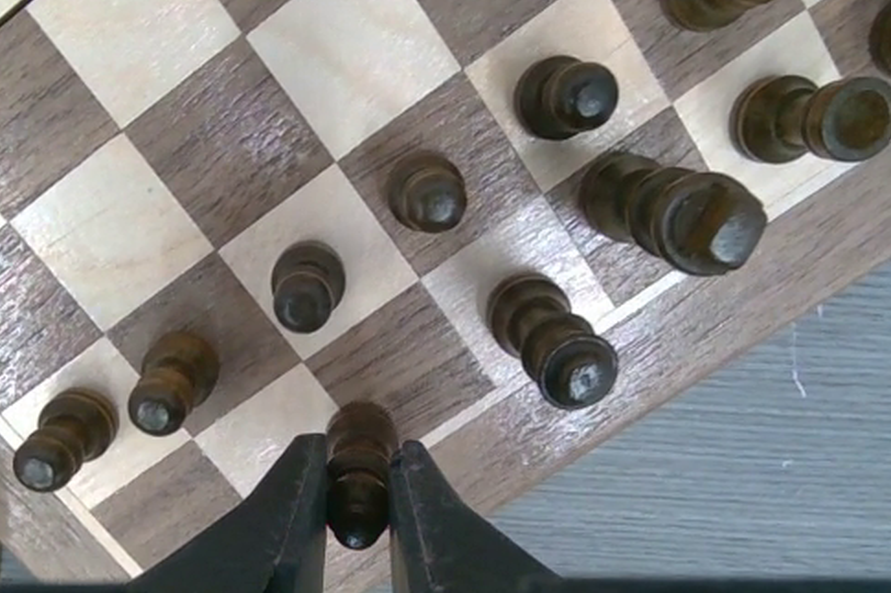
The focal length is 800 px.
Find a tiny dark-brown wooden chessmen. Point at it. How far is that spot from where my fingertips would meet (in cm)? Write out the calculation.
Where the fingertips would meet: at (354, 456), depth ≈ 14.9 cm
Tiny dark-brown wooden chessmen: at (79, 419), depth ≈ 16.4 cm
Forward = object depth − fingertip depth = 16.4 − 14.9 = 1.5 cm
Right of the fingertips ≈ -5.7 cm
Down from the fingertips ≈ -0.6 cm
Distance = √(forward² + right² + down²) = √(1.5² + (-5.7)² + (-0.6)²) = 5.9 cm
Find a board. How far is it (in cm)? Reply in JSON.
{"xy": [171, 125], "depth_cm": 15.7}
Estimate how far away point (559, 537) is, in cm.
21.3
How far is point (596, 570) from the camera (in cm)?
21.6
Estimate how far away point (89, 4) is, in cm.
15.0
